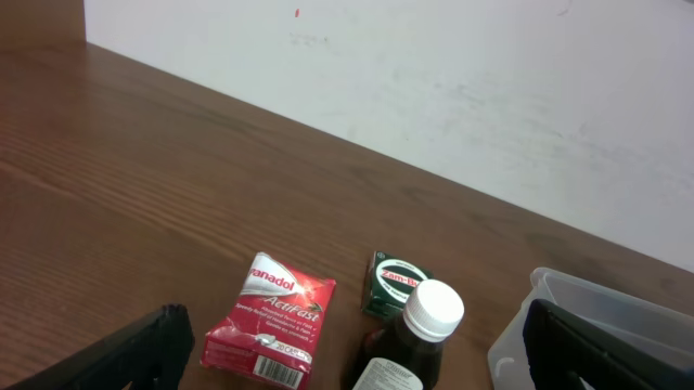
To center the bottle on the gripper's axis, what sideways and vertical motion is required?
(A) right by 31 mm; down by 99 mm
(B) left by 31 mm; down by 99 mm
(C) left by 31 mm; up by 99 mm
(D) right by 31 mm; up by 99 mm
Answer: (A) right by 31 mm; down by 99 mm
How much more must the gripper move forward for its fingers to be level with the bottle?
(A) 260 mm
(B) 138 mm
(C) 73 mm
(D) 490 mm
Answer: (C) 73 mm
Left of the end effector or right of it, where's the green box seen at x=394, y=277?
(A) right
(B) left
Answer: (A) right
Tell me how much farther the gripper must advance to line up with the green box.
(A) 88 mm
(B) 193 mm
Answer: (B) 193 mm
